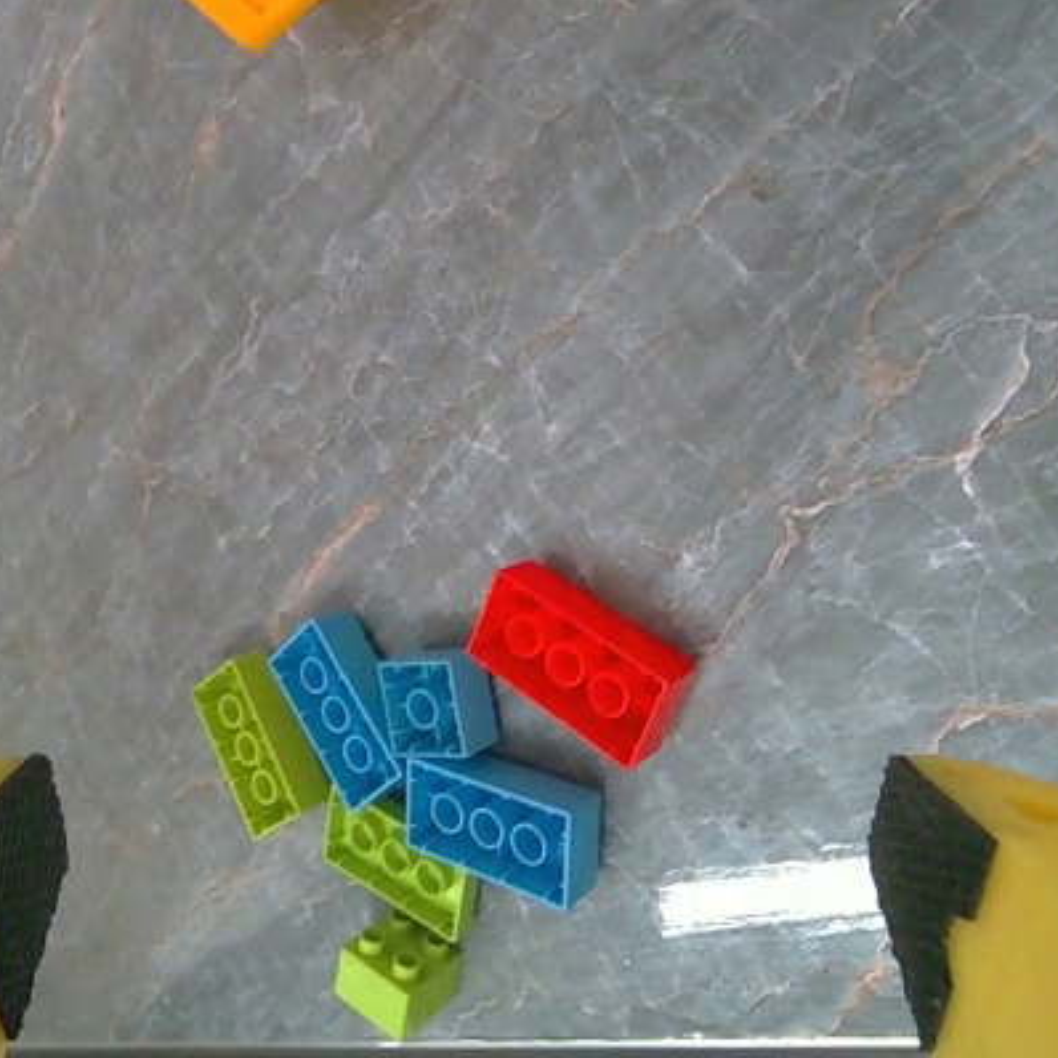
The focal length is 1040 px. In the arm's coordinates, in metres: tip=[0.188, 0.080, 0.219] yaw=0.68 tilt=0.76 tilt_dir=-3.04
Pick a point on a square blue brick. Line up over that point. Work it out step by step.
Square blue brick: at (439, 711)
Spot straight below the gripper: (990, 506)
Gap right in the image ≈ -0.158 m
Gap up in the image ≈ -0.079 m
Image right, in the arm's axes = (cos(yaw), sin(yaw)) = (cos(0.68), sin(0.68)) = (0.778, 0.629)
Image up, in the arm's axes = (-sin(yaw), cos(yaw)) = (-0.629, 0.778)
Move = gap right × image right + gap up × image up = -0.158 × (0.778, 0.629) + (-0.079) × (-0.629, 0.778) = (-0.073, -0.161) m
Goal = tip + move = (0.188, 0.080) + (-0.073, -0.161) = (0.115, -0.081) m
Distance to move = √((-0.073)² + (-0.161)²) = 0.177 m
Lined up already (within 0.02 m)? 0.177 ≥ 0.02, so no
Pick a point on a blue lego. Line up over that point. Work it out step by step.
Blue lego: at (522, 830)
Spot straight below the gripper: (990, 506)
Gap right in the image ≈ -0.126 m
Gap up in the image ≈ -0.111 m
Image right, in the arm's axes = (cos(yaw), sin(yaw)) = (cos(0.68), sin(0.68)) = (0.778, 0.629)
Image up, in the arm's axes = (-sin(yaw), cos(yaw)) = (-0.629, 0.778)
Move = gap right × image right + gap up × image up = -0.126 × (0.778, 0.629) + (-0.111) × (-0.629, 0.778) = (-0.028, -0.166) m
Goal = tip + move = (0.188, 0.080) + (-0.028, -0.166) = (0.160, -0.086) m
Distance to move = √((-0.028)² + (-0.166)²) = 0.168 m
Lined up already (within 0.02 m)? 0.168 ≥ 0.02, so no
